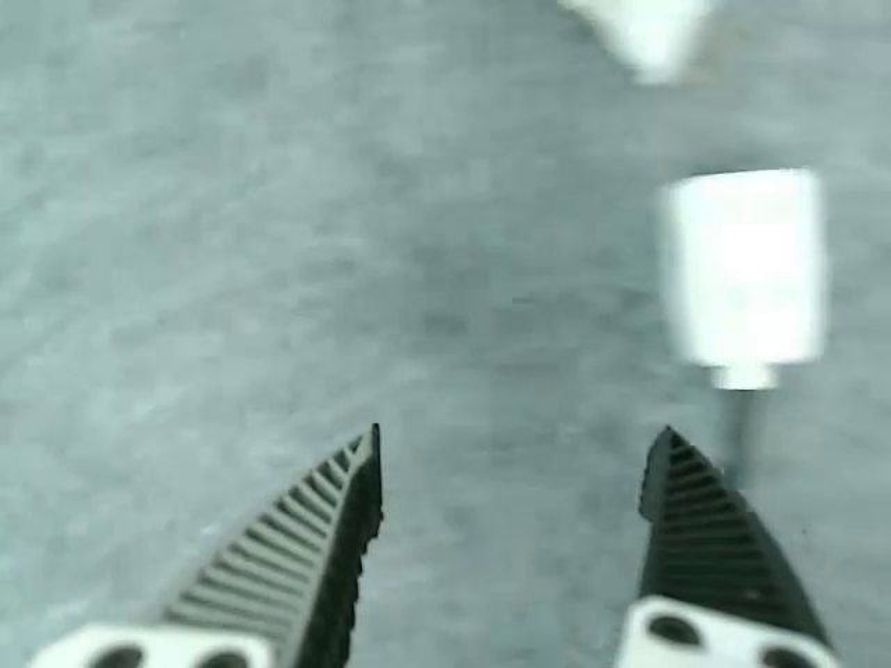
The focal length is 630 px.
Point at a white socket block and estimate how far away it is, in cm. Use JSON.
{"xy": [744, 240], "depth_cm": 15.9}
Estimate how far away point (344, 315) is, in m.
0.18
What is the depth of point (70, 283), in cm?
17.9
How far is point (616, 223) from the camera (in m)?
0.18
